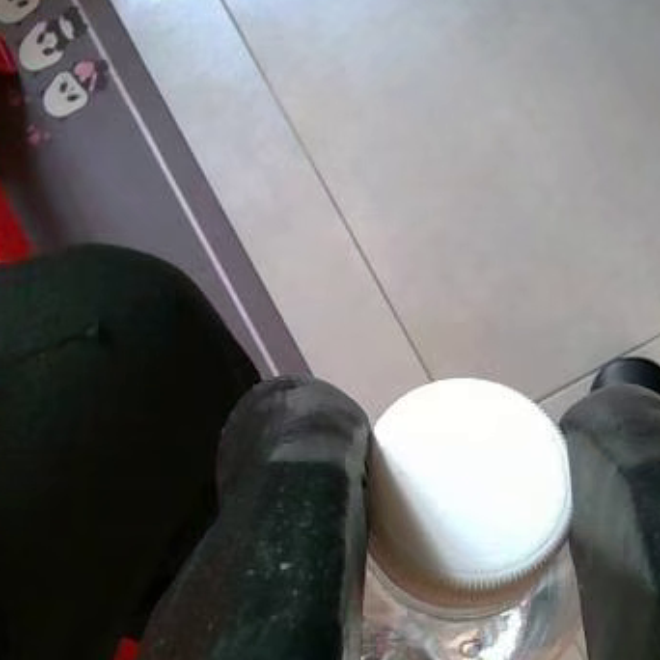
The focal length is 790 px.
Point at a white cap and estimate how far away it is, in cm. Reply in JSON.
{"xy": [469, 495], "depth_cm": 9.2}
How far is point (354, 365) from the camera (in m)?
0.67
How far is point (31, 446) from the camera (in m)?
0.25
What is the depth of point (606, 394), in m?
0.09
